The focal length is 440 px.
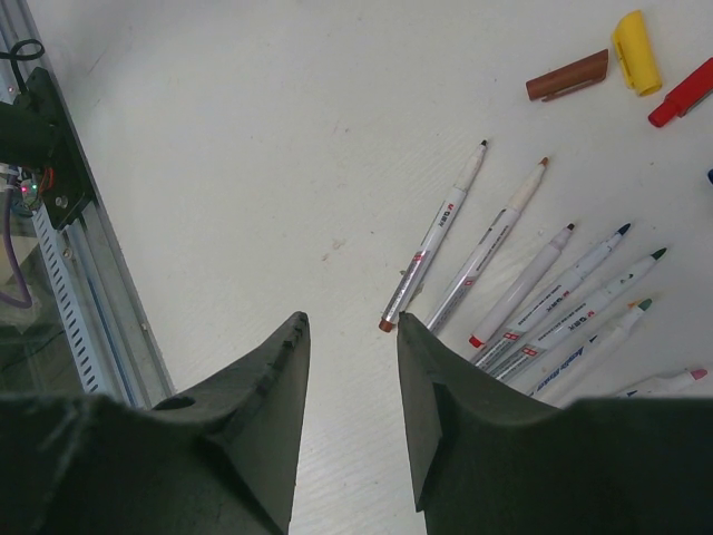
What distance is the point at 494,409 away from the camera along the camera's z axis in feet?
0.23

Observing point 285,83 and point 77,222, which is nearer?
point 285,83

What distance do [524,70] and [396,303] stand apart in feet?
0.52

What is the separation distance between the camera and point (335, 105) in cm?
31.4

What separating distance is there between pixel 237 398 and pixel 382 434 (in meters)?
0.23

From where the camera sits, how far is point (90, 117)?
0.46 m

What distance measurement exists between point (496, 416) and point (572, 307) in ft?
0.63

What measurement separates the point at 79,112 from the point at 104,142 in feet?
0.21

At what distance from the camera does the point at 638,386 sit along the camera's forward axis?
216 millimetres

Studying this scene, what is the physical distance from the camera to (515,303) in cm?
24.4

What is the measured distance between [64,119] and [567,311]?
54.1 cm

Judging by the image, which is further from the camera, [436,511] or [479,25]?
[479,25]

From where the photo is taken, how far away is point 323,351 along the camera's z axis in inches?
12.09

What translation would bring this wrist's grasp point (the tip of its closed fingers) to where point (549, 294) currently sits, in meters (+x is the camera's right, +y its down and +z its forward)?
(0.105, -0.005, 0.084)

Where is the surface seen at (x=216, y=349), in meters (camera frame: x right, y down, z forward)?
(-0.116, 0.065, 0.355)

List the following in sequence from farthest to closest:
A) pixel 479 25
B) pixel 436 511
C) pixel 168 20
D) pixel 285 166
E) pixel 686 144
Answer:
1. pixel 168 20
2. pixel 285 166
3. pixel 479 25
4. pixel 686 144
5. pixel 436 511

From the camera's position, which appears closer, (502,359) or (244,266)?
(502,359)

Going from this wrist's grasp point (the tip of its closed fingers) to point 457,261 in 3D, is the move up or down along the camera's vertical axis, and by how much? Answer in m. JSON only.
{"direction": "up", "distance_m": 0.023}

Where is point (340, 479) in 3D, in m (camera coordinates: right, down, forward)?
(-0.012, 0.143, 0.295)

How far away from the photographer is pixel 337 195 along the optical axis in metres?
0.31

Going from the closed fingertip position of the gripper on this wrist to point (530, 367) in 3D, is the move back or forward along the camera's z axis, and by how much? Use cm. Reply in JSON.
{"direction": "forward", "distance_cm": 9.0}

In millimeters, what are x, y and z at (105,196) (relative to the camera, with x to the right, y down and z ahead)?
(-258, -75, 439)

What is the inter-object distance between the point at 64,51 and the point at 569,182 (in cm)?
55.8

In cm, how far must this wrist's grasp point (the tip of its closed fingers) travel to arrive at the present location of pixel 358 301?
14.7

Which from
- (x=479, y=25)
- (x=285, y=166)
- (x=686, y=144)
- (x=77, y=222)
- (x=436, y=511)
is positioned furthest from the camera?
(x=77, y=222)

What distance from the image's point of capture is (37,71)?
500 millimetres

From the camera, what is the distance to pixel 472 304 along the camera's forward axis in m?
0.26
